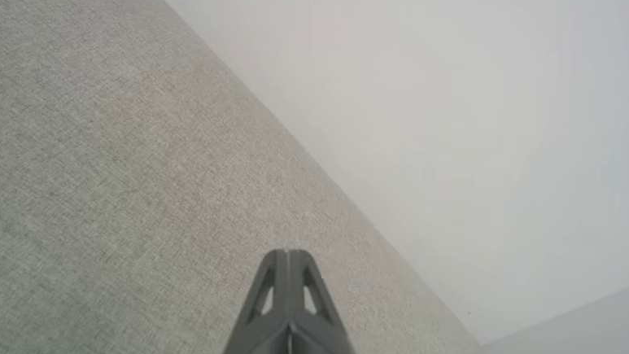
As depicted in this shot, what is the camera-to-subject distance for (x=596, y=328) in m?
0.799

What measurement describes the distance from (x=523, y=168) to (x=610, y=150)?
0.399ft

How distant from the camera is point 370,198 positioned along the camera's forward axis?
705mm

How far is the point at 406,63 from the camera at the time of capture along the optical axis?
585mm

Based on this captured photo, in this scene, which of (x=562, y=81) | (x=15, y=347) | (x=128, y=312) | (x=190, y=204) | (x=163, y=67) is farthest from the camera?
(x=562, y=81)

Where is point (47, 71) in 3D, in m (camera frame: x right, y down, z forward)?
(-0.149, -0.060, 0.218)

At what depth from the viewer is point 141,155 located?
9.06 inches

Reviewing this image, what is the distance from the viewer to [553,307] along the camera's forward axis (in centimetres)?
78.1

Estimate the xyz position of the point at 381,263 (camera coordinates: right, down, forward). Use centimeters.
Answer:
(6.8, 8.6, 40.2)

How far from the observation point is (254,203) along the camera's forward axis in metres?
0.284

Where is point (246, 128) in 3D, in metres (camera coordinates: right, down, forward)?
(-0.059, -0.043, 0.351)

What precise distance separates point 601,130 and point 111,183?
664 millimetres

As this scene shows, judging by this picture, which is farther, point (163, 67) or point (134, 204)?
point (163, 67)

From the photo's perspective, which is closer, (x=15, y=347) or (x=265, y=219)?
(x=15, y=347)

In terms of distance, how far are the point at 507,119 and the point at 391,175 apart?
190 mm

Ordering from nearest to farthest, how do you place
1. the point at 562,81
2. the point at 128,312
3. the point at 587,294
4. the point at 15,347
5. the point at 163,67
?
the point at 15,347, the point at 128,312, the point at 163,67, the point at 562,81, the point at 587,294

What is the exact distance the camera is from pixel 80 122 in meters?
0.213

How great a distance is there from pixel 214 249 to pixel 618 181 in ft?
2.216

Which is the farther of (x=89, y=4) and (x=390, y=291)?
(x=390, y=291)

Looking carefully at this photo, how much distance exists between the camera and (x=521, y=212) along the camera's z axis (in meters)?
0.686

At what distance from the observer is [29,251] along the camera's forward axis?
0.155 m

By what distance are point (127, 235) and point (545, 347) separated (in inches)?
36.71

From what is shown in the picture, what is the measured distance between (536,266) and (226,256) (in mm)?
693
